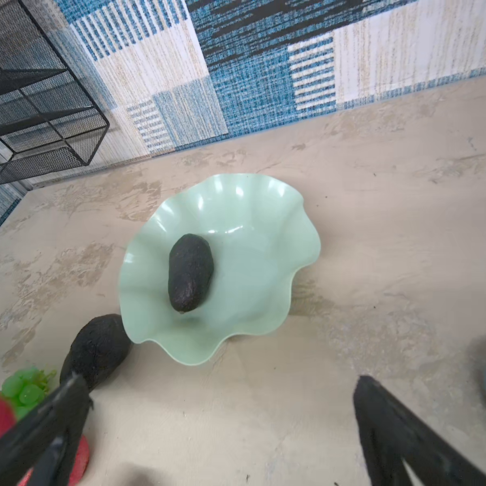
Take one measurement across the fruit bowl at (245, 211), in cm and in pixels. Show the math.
True size ≈ 21.6 cm
Opposite edges: (120, 308), (311, 222)
Size in pixels = √((311 - 120)² + (308 - 222)²) = 209 px
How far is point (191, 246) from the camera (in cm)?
32.6
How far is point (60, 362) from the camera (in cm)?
35.9
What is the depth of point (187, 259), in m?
0.31
